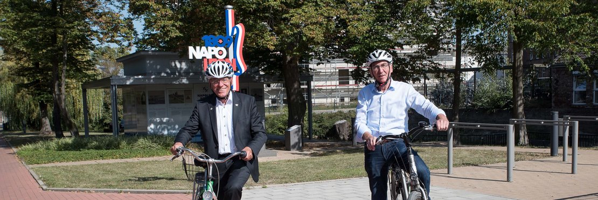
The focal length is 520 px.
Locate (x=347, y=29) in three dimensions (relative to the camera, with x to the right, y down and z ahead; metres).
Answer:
(1.64, -2.38, 17.64)

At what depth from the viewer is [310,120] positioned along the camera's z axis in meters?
25.2

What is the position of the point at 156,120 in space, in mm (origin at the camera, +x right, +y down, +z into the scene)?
(-6136, 882, 22344)

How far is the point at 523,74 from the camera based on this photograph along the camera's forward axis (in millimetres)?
29453

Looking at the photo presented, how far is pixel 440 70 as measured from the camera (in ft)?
69.5

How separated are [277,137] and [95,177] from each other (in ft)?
48.8

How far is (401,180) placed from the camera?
4375mm

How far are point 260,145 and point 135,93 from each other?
20023mm

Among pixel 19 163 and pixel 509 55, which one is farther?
pixel 509 55

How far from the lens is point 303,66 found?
25578mm

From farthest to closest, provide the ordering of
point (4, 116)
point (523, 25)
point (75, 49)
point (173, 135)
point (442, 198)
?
point (4, 116) > point (75, 49) > point (173, 135) > point (523, 25) > point (442, 198)

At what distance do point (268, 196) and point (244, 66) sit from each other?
24.5 feet

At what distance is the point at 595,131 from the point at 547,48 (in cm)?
931

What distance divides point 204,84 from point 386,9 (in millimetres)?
8747

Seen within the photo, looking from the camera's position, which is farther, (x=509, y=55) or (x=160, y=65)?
(x=509, y=55)

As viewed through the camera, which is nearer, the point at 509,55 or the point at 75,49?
the point at 75,49

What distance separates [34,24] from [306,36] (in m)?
13.9

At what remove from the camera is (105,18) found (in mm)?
23484

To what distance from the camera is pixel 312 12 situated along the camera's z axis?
16.3m

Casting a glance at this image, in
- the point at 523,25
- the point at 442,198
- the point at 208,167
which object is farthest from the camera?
the point at 523,25

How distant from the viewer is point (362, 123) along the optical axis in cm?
464

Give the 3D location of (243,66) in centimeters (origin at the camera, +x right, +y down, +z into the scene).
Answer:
(-162, -97, 1512)

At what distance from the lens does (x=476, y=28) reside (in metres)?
16.7
